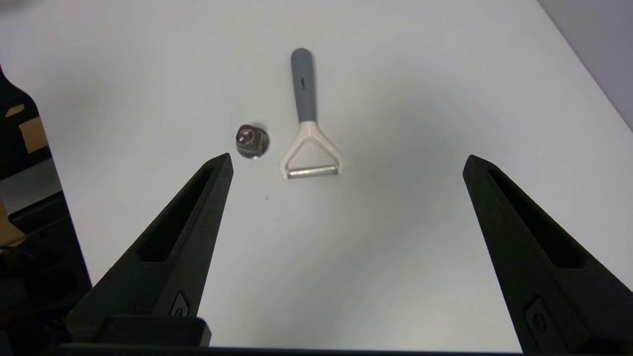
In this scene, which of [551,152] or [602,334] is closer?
[602,334]

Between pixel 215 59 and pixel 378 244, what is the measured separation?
31.2 cm

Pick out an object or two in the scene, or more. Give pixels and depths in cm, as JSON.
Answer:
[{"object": "peeler", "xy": [306, 114], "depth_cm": 38.9}]

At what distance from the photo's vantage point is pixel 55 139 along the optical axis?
1.285 ft

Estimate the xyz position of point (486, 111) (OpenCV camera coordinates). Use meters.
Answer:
(0.213, -0.083, 0.401)

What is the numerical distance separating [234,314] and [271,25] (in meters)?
0.365

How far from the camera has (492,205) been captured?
110mm

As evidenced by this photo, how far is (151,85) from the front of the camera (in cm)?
40.9

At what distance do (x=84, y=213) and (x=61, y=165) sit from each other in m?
0.070

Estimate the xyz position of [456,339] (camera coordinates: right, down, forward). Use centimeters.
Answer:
(14.9, 17.2, 33.9)

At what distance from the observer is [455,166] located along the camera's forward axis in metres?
0.384

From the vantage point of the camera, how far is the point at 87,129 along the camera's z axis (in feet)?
1.294

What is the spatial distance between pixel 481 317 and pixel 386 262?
0.382 feet

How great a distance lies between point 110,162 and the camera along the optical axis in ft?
1.262

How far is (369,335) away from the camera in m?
0.340

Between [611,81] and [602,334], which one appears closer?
[602,334]

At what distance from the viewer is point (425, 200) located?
0.374m

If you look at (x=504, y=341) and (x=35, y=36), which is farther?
(x=35, y=36)
